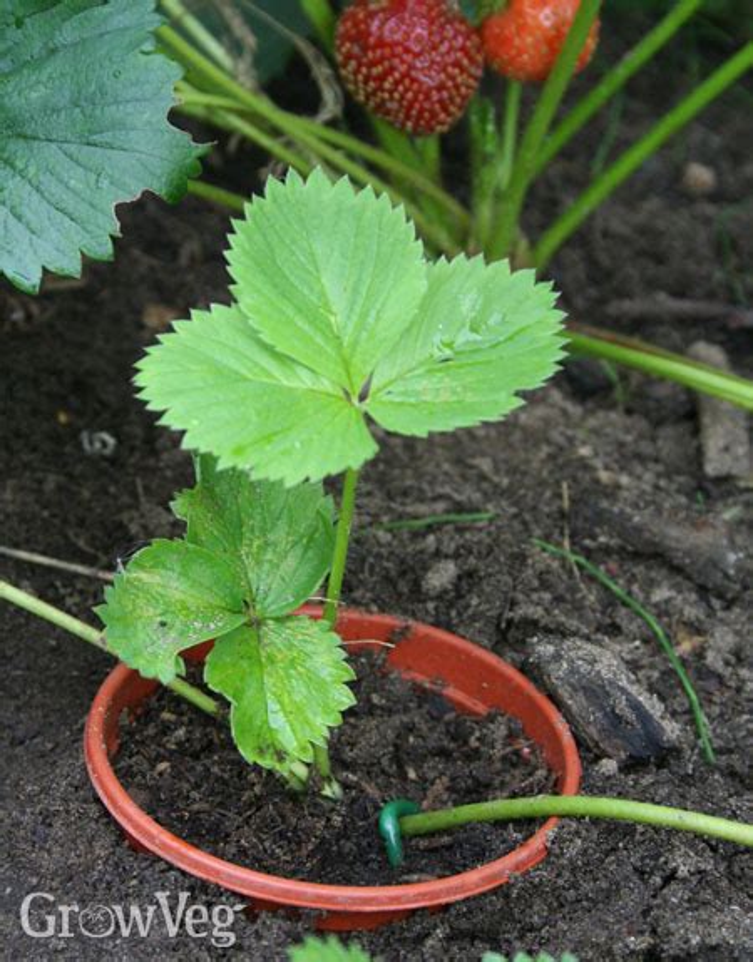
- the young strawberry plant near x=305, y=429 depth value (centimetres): 44.3
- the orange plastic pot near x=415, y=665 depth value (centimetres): 54.0
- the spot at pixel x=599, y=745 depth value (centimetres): 52.2
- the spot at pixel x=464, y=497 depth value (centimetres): 61.1
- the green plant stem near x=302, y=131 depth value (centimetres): 61.3
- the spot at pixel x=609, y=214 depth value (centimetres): 75.6
